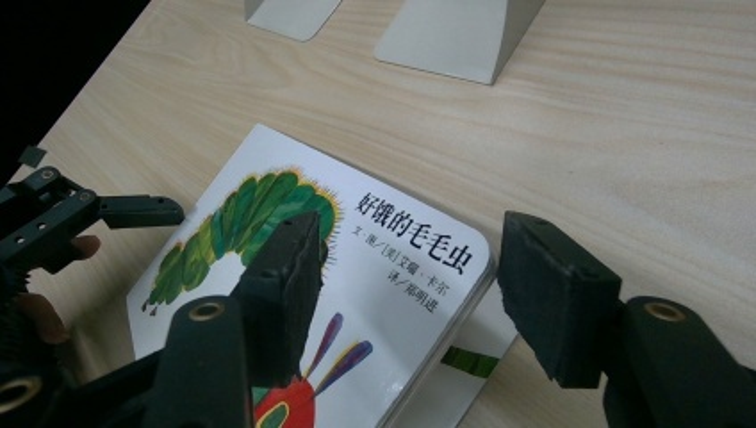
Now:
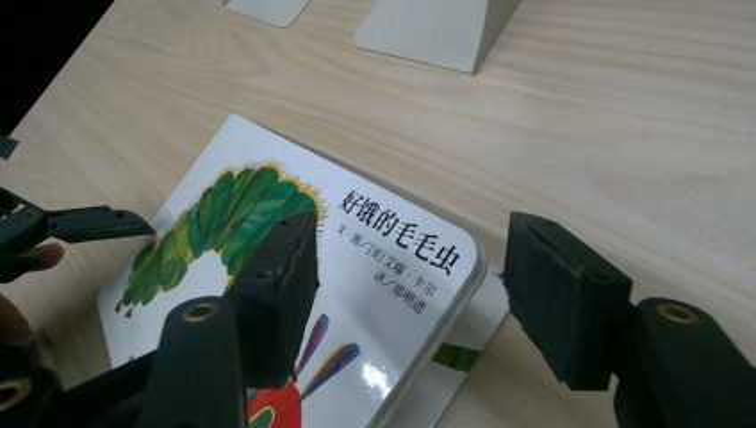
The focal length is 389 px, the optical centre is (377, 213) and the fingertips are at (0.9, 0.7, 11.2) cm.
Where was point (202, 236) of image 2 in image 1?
[224, 238]
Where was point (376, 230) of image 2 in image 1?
[390, 231]
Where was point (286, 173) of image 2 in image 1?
[305, 177]
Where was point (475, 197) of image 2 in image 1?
[495, 202]
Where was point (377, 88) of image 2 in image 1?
[397, 99]
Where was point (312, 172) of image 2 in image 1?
[331, 176]
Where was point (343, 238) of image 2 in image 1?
[358, 238]
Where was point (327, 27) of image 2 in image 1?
[347, 41]
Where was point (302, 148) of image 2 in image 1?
[321, 154]
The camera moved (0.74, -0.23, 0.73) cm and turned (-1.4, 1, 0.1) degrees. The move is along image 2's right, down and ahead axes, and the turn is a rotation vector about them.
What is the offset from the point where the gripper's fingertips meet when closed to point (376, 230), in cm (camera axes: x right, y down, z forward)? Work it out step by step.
Same point in image 1: (390, 231)
Lens distortion: small
With the camera's turn undone = (390, 231) rotated by (1.4, -1, -0.1) degrees = (383, 221)
Shift in y = 221 − 230 = -9 px, too small to triangulate
Depth by eye ≈ 14.9 cm
Right of the camera = (x − centre x) × depth ÷ focal length = (376 − 377) × 14.9 ÷ 389 = 0.0 cm
Down from the camera = (y − centre y) × depth ÷ focal length = (230 − 213) × 14.9 ÷ 389 = 0.7 cm
Offset = (right, down, depth) − fingertips = (0.0, 0.7, 14.9) − (0.9, 0.7, 11.2) = (-0.9, 0.0, 3.7) cm
Would closing now pinch that exact spot? no
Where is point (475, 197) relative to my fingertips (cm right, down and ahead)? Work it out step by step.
Same point in image 1: (495, 202)
Lens distortion: small
With the camera's turn undone = (495, 202) rotated by (1.4, -1, -0.1) degrees = (488, 192)
Shift in x = 488 − 475 = 13 px
Pixels from centre = 488 − 377 = 111 px
Depth = (focal length × move right − pixels from centre × move ahead) ÷ shift = (389 × 0.74 − 111 × 0.73) ÷ 13 = (287.86 − 81.03) ÷ 13 = 206.83 ÷ 13 = 15.9 cm
Right of the camera = (x − centre x) × depth ÷ focal length = (475 − 377) × 15.9 ÷ 389 = 4.0 cm
Down from the camera = (y − centre y) × depth ÷ focal length = (197 − 213) × 15.9 ÷ 389 = -0.7 cm
Offset = (right, down, depth) − fingertips = (4.0, -0.7, 15.9) − (0.9, 0.7, 11.2) = (3.1, -1.4, 4.7) cm
Would closing now pinch that exact spot? no
